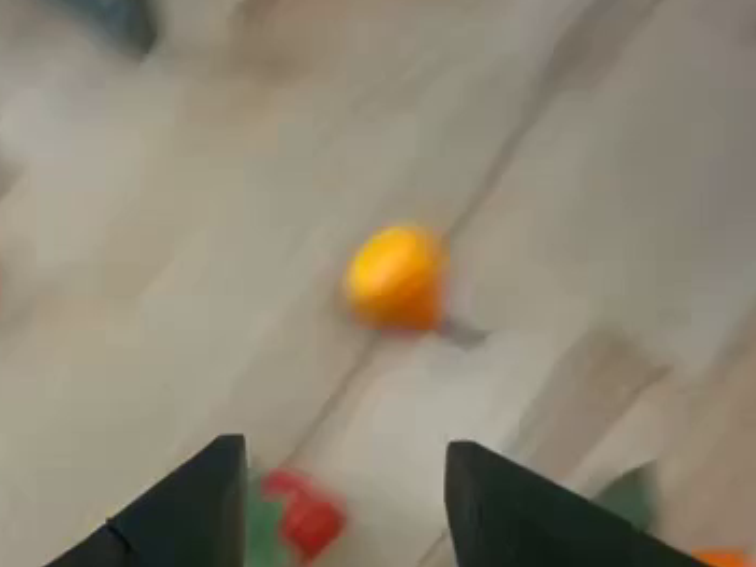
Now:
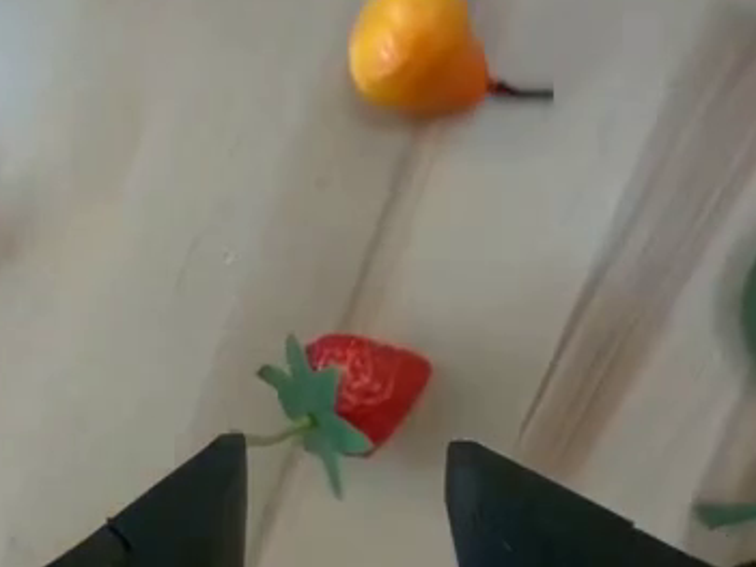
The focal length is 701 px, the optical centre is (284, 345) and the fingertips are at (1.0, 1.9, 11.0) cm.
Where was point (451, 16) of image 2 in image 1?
[430, 264]
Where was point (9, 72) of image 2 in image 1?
[68, 183]
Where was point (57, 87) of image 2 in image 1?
[104, 209]
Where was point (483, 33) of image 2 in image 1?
[443, 280]
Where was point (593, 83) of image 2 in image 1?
[510, 341]
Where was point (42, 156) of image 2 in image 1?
[71, 257]
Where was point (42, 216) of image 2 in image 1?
[53, 303]
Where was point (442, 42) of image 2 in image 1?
[422, 280]
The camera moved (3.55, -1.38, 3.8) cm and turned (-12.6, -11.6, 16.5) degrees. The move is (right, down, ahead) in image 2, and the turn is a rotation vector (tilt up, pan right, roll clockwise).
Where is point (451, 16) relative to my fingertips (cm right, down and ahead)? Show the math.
Match in image 1: (430, 264)
Lens distortion: small
With the camera's turn undone = (430, 264) rotated by (12.6, 11.6, -16.5) degrees = (542, 26)
Parallax in x = 542 - 451 = 91 px
Pixels from centre = 542 - 284 = 258 px
Depth = (focal length × move right - pixels from centre × move ahead) / parallax = (701 × 3.55 - 258 × 3.8) / 91 = (2488.55 - 980.4) / 91 = 1508.15 / 91 = 16.6 cm
Right of the camera = (x - centre x) × depth / focal length = (451 - 284) × 16.6 / 701 = 4.0 cm
Down from the camera = (y - centre y) × depth / focal length = (16 - 345) × 16.6 / 701 = -7.8 cm
From the fingertips = (right, down, depth) - fingertips = (4.0, -7.8, 16.6) - (1.0, 1.9, 11.0) = (3.0, -9.7, 5.6) cm
Would the fingertips close on that exact spot? no
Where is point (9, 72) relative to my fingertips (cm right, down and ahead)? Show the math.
Match in image 1: (68, 183)
Lens distortion: small
With the camera's turn undone = (68, 183) rotated by (12.6, 11.6, -16.5) degrees = (146, 75)
Parallax in x = 146 - 9 = 137 px
Pixels from centre = 146 - 284 = -138 px
Depth = (focal length × move right - pixels from centre × move ahead) / parallax = (701 × 3.55 - (-138) × 3.8) / 137 = (2488.55 - (-524.4)) / 137 = 3012.95 / 137 = 22.0 cm
Right of the camera = (x - centre x) × depth / focal length = (9 - 284) × 22.0 / 701 = -8.6 cm
Down from the camera = (y - centre y) × depth / focal length = (72 - 345) × 22.0 / 701 = -8.6 cm
From the fingertips = (right, down, depth) - fingertips = (-8.6, -8.6, 22.0) - (1.0, 1.9, 11.0) = (-9.6, -10.5, 11.0) cm
Would the fingertips close on that exact spot? no
